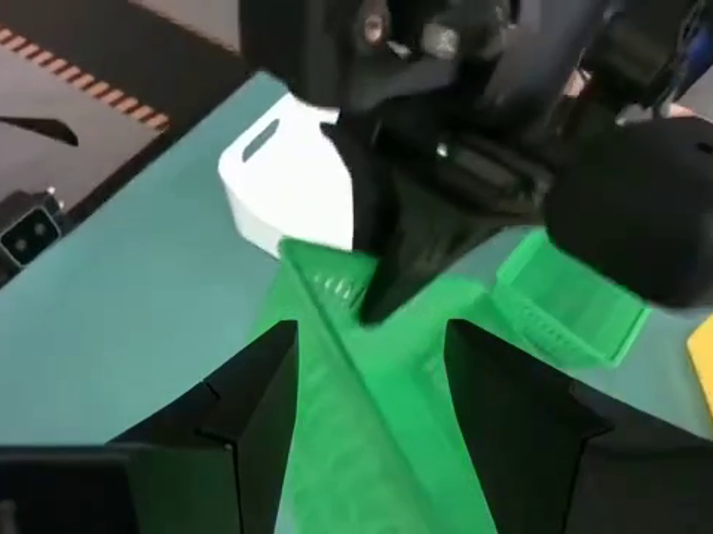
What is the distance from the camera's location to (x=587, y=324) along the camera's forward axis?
1.322 ft

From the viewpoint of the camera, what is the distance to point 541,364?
0.275ft

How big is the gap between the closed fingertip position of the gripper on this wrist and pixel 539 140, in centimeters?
7.7

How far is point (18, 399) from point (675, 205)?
1.326 feet

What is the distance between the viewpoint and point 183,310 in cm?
39.1

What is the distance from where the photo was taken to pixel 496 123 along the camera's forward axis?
13.4 centimetres

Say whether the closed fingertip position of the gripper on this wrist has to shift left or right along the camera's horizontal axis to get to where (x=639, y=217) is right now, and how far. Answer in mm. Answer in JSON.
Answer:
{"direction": "right", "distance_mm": 50}

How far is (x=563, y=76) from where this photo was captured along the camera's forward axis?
0.425ft

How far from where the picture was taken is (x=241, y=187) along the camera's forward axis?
385 millimetres

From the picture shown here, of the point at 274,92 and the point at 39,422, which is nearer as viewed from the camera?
the point at 39,422

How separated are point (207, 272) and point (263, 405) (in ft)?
1.183

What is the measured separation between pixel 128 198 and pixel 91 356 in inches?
6.01

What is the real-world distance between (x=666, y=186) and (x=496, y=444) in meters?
0.062

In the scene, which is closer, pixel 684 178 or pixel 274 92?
pixel 684 178

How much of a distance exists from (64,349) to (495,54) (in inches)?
14.64

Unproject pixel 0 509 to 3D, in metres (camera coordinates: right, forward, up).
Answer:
(-0.026, 0.034, -0.018)

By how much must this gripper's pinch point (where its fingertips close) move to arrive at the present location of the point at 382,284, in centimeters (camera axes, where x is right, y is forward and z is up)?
(0.2, 5.9, 1.3)

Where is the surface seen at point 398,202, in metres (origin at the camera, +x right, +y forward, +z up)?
(0.014, 0.160, 0.021)

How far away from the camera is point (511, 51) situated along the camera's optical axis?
4.67 inches

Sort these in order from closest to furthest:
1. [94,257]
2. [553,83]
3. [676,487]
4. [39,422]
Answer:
[676,487], [553,83], [39,422], [94,257]

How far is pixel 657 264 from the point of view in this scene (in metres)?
0.097

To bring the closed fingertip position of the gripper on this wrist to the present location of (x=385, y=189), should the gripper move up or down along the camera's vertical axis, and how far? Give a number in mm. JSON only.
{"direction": "up", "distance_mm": 45}

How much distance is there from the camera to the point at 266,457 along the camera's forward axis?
74 mm

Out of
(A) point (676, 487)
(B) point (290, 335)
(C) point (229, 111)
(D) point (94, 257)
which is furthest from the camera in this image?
(C) point (229, 111)

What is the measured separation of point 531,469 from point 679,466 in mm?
29

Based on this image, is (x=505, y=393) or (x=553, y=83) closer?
(x=505, y=393)

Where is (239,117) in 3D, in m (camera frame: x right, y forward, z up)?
(-0.124, 0.509, 0.158)
